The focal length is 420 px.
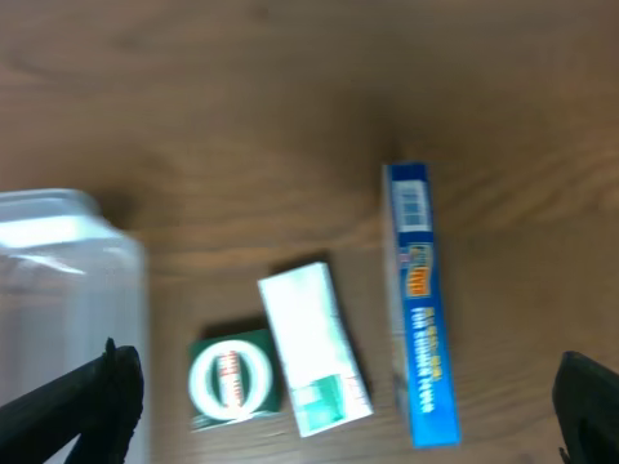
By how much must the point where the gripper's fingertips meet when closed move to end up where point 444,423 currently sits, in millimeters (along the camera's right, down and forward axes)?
(67, 73, 133)

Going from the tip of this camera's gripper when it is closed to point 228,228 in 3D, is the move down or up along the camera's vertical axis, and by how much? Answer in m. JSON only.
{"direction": "up", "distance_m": 0.037}

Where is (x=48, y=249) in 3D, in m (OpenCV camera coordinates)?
(-0.220, 0.015, 0.373)

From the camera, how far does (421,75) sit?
391 millimetres

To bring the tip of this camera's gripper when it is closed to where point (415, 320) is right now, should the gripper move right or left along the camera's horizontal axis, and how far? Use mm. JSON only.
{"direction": "right", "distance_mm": 54}

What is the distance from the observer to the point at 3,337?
1.192 ft

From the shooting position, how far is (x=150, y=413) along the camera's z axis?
0.34m

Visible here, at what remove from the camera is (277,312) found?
12.78 inches

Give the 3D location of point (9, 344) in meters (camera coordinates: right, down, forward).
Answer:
(-0.243, 0.092, 0.362)

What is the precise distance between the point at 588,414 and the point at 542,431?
11.60 inches

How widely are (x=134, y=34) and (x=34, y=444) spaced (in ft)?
1.44

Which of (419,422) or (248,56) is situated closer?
(419,422)

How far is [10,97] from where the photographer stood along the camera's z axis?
416mm

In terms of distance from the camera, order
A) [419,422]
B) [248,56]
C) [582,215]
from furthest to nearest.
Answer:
[248,56] → [582,215] → [419,422]

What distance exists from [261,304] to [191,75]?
22.9 centimetres

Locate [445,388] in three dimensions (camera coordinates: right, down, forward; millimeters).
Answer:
(77, 89, 231)

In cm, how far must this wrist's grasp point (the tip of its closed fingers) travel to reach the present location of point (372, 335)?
25.4

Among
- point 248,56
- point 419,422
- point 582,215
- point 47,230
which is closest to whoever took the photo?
point 419,422

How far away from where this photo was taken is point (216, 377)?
318mm

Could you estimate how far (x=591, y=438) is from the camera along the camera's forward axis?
7.7cm

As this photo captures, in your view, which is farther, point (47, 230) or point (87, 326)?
point (87, 326)

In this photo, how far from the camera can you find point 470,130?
1.227 ft

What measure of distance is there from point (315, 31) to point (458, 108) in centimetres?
15.9

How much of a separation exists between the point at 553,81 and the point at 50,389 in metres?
0.45

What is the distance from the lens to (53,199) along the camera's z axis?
0.28 m

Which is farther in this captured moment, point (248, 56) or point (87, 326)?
point (248, 56)

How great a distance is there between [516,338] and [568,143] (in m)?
0.19
